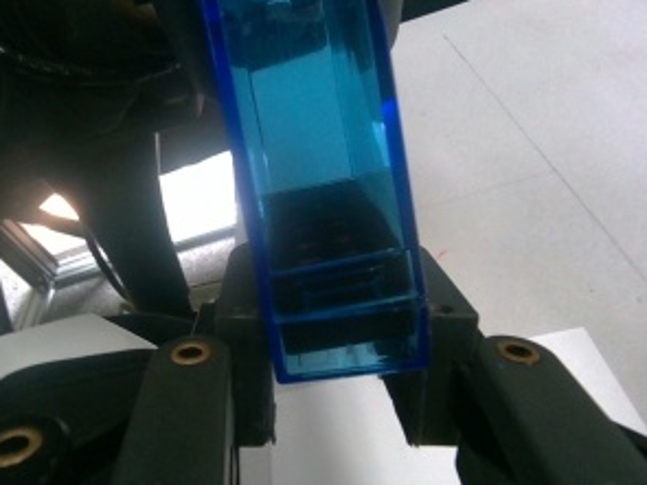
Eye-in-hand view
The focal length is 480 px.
closer: pixel [7, 40] or pixel [455, 347] - Pixel [455, 347]
pixel [128, 121] camera depth - 0.33 meters
farther object (pixel [198, 102] | pixel [31, 288]) - Pixel [31, 288]
pixel [643, 266] observed depth - 0.23 meters
pixel [492, 178] camera depth - 0.30 meters
pixel [198, 102] ↔ pixel [643, 266] distance - 0.28 meters
